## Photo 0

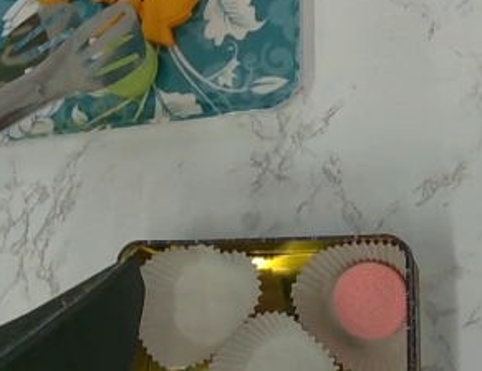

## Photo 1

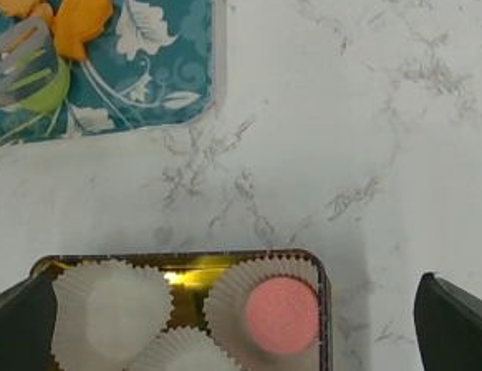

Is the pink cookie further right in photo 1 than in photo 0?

no

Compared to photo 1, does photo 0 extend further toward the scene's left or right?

left

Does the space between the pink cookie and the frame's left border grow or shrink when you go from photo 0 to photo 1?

shrink

